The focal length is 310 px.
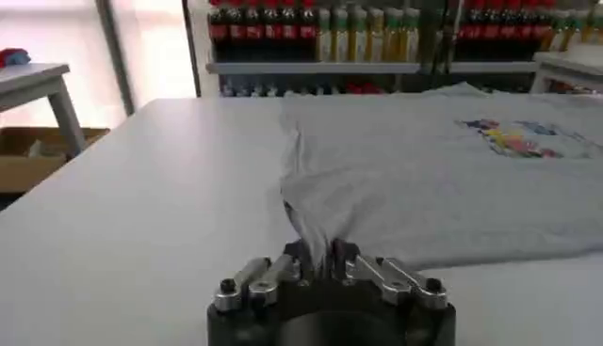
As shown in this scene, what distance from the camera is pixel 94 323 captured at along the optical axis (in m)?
0.164

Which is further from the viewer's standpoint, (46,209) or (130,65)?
(130,65)

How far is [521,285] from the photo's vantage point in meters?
0.194

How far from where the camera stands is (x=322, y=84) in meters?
1.339

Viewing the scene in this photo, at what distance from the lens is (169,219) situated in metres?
0.236

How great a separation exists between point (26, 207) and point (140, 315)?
162 mm

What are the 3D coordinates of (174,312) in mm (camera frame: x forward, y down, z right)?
(170, 75, -70)

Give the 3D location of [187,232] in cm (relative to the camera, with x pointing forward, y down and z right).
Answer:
(22.4, 4.0, -8.3)

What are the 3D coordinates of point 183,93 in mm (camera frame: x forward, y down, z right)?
(1988, -535, -764)

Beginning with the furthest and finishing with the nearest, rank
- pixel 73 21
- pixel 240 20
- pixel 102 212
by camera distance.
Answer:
pixel 73 21, pixel 240 20, pixel 102 212

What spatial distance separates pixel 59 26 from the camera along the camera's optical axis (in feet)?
5.793

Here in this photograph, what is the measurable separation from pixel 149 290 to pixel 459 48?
143.8cm

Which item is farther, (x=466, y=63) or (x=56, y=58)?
(x=56, y=58)

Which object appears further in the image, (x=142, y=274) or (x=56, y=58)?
(x=56, y=58)

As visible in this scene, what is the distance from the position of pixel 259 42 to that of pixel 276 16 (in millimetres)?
118

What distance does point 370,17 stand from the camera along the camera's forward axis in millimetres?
1222

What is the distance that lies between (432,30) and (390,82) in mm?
254

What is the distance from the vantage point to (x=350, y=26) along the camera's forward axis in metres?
1.242

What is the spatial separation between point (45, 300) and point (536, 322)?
0.903 ft

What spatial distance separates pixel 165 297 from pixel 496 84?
1.583 metres

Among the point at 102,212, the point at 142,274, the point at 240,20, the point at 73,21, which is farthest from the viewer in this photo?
the point at 73,21

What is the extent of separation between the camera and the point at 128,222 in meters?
0.232

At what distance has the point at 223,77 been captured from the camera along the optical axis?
132.1 centimetres
